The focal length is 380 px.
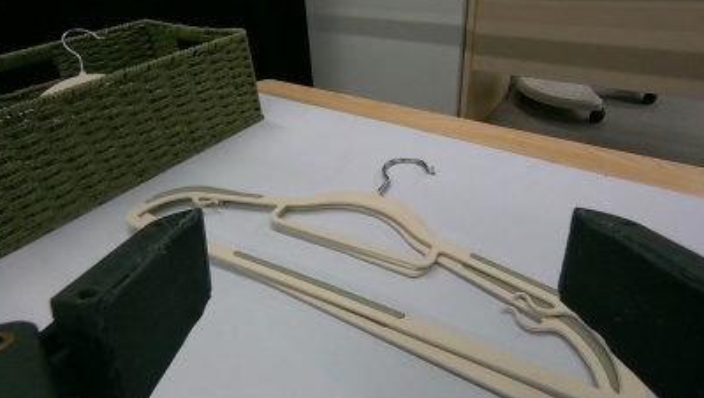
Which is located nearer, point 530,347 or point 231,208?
point 530,347

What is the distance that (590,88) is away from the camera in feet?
5.631

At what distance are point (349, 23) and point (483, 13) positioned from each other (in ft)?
1.760

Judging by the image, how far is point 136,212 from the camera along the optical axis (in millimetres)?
378

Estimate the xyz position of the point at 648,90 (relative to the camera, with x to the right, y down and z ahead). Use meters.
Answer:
(0.914, -0.334, 1.175)

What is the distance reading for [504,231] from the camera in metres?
0.323

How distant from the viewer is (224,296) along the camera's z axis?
0.953 feet

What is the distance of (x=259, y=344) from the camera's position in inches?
10.03

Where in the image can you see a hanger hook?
(81, 69)

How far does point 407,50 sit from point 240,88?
1.170m

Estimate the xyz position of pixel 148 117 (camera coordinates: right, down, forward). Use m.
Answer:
(-0.224, -0.090, 0.418)

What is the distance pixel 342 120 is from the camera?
525 millimetres

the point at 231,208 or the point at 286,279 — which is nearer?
the point at 286,279

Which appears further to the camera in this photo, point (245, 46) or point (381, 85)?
point (381, 85)

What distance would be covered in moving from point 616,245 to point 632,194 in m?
0.342

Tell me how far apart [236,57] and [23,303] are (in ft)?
1.118

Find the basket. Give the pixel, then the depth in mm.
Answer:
(110, 138), 392 mm

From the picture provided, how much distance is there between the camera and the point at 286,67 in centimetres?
141.5

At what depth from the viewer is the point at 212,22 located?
113.4 cm
